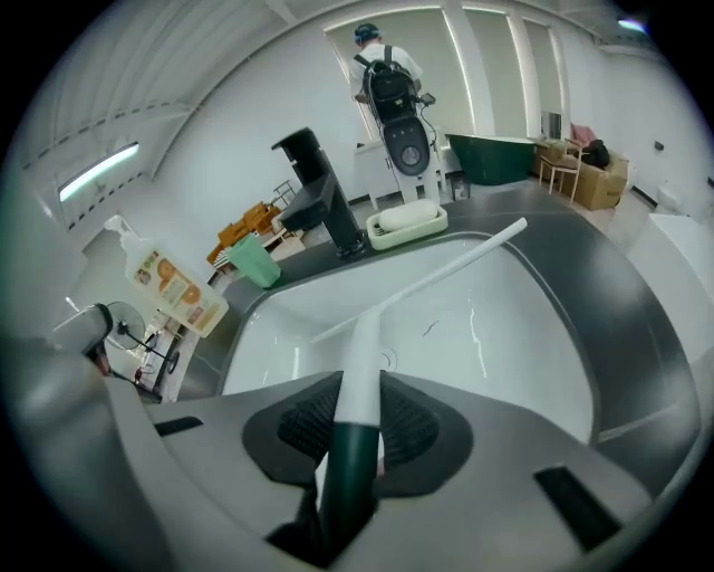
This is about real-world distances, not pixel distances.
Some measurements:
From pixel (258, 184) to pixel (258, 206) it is 0.381 meters.
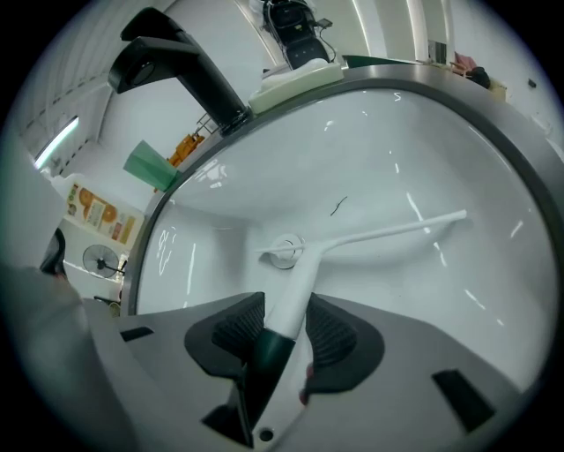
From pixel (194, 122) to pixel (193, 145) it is 0.526 meters.
